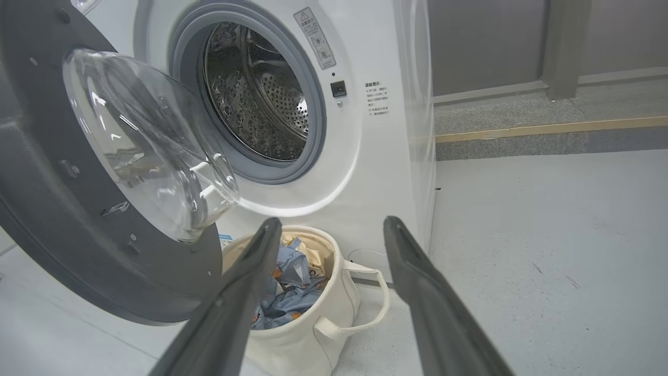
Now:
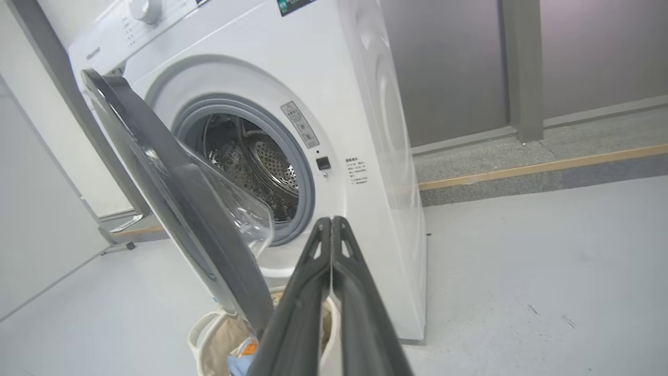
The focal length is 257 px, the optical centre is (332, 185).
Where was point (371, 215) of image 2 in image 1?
[386, 154]
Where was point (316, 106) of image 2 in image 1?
[337, 14]
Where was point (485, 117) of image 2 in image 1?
[515, 68]
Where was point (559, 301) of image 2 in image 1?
[566, 263]
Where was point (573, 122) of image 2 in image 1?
[611, 83]
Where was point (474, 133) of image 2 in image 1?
[501, 86]
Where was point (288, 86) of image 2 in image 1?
out of view
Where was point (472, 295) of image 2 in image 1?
[476, 249]
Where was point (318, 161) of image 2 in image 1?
[333, 86]
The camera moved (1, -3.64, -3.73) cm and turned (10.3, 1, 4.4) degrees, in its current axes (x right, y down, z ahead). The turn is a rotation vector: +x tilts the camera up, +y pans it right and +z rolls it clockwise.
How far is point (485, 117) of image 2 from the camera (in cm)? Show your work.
Same point in image 1: (515, 68)
Lens distortion: small
Corrected for the turn = (515, 68) rotated by (-10.3, -1, -4.4) degrees = (490, 109)
Shift in y = 109 - 117 = -8 px, too small to triangulate
Estimated depth ~ 118.6 cm
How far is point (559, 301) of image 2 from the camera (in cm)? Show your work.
Same point in image 1: (566, 263)
Lens distortion: too large to triangulate
Estimated depth ~ 57.0 cm
